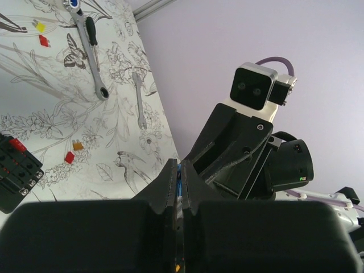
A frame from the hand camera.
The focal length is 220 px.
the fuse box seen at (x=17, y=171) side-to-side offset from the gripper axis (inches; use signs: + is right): -7.9
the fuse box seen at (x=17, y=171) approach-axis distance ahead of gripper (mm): 62
